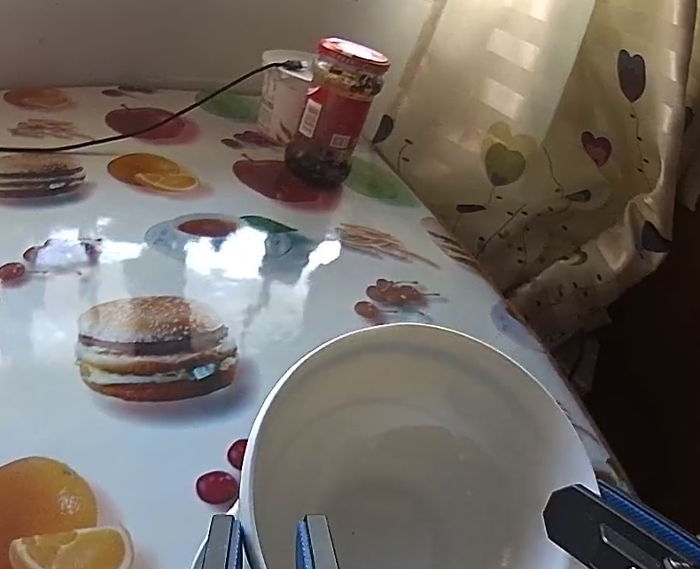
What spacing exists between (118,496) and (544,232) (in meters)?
0.60

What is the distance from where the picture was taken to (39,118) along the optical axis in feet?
1.54

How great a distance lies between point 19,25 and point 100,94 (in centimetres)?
13.1

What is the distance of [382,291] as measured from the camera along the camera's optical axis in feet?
1.37

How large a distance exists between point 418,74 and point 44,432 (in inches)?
22.57

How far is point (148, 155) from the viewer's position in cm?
46.6

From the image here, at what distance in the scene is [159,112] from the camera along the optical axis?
549 millimetres

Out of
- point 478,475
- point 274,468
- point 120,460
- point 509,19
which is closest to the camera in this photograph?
point 274,468

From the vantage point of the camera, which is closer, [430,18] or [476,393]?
[476,393]

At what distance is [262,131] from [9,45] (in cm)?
30.8

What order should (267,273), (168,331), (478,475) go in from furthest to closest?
1. (267,273)
2. (168,331)
3. (478,475)

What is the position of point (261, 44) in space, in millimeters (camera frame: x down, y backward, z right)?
(-303, -629, -97)

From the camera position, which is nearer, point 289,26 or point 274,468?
point 274,468

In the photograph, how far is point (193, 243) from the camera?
1.255ft

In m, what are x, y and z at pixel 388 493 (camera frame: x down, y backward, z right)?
(0.065, -0.163, 0.013)

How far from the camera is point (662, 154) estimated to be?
53.9 centimetres

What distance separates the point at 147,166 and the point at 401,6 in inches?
16.97

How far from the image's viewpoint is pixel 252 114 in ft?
2.03

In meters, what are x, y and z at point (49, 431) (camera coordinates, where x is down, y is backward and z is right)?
(0.068, -0.228, -0.146)

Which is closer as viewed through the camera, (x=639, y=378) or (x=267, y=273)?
(x=267, y=273)

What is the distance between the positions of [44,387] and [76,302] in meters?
0.07

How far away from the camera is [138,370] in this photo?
27.8 centimetres

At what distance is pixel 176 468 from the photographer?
0.793ft
